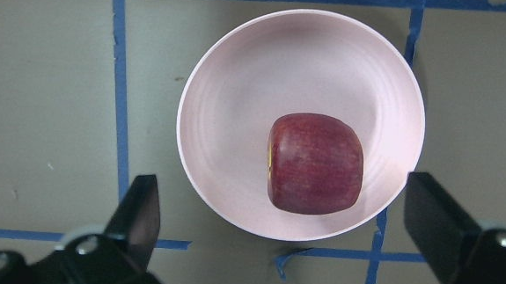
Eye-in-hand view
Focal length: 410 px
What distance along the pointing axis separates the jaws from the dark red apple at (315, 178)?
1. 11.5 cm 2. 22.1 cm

1

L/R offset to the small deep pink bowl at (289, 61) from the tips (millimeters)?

16 mm right.

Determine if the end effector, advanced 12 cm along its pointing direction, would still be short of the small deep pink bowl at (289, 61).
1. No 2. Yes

2

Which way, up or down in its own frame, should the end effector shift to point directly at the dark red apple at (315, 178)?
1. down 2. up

1

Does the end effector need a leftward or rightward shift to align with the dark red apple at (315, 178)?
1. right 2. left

1

